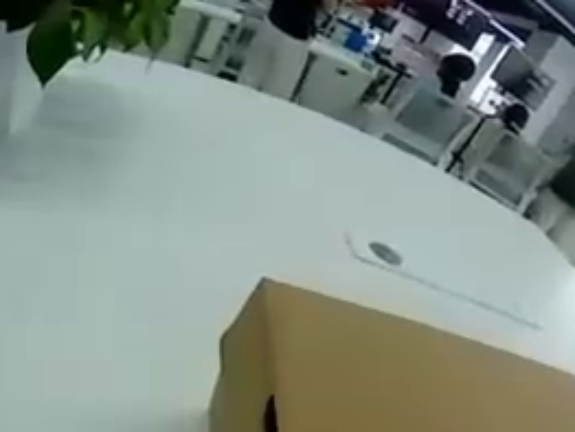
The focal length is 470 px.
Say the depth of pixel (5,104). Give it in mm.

402 millimetres

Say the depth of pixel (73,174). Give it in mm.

399 millimetres

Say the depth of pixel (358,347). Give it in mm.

162 millimetres

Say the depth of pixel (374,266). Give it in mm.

465 millimetres

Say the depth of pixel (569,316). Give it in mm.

642 millimetres

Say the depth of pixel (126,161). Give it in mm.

458 millimetres

